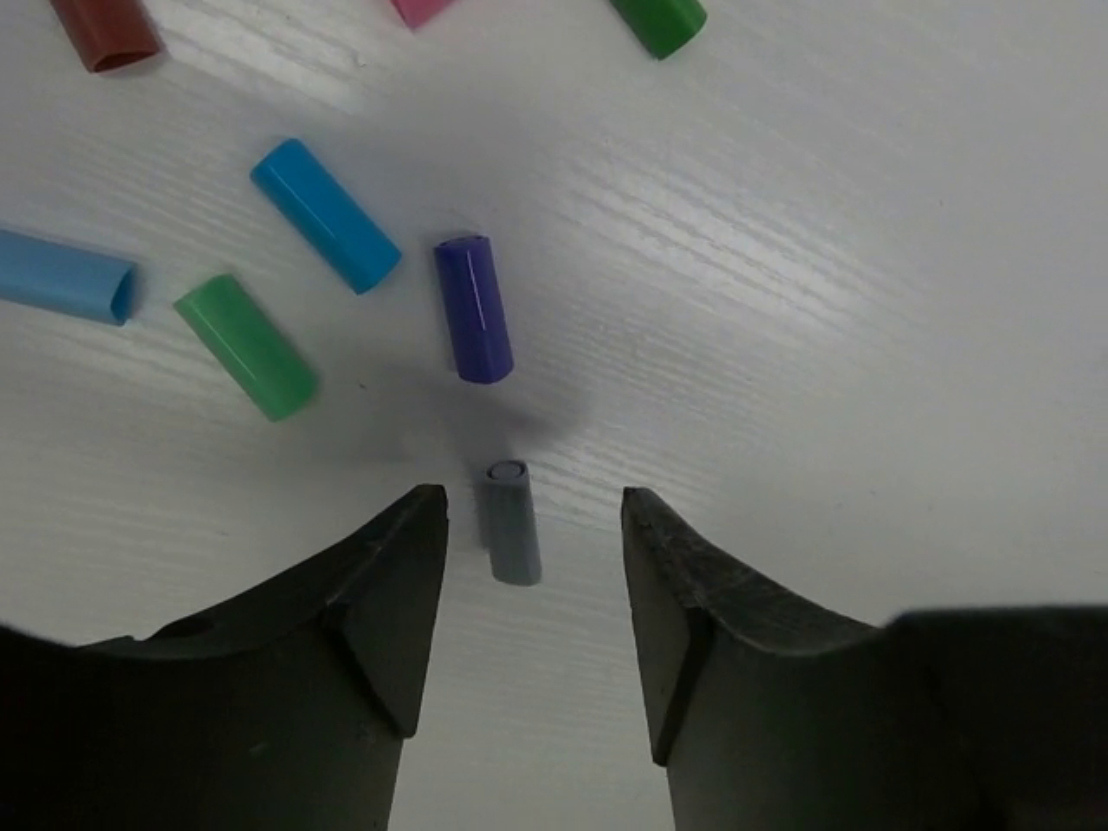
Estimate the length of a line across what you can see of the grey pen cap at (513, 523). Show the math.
Actual size: about 1.3 cm
Endpoints: (482, 527), (536, 521)
Size in the image = sqrt((536 - 482)^2 + (527 - 521)^2) = 54 px
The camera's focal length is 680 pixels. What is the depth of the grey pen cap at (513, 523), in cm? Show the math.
Distance = focal length * actual size / size in the image = 680 * 1.3 / 54 = 16.4 cm
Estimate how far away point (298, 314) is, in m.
0.143
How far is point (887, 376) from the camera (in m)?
0.181
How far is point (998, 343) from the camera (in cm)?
18.6
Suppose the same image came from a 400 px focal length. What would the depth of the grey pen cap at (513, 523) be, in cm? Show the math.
Distance = focal length * actual size / size in the image = 400 * 1.3 / 54 = 9.6 cm
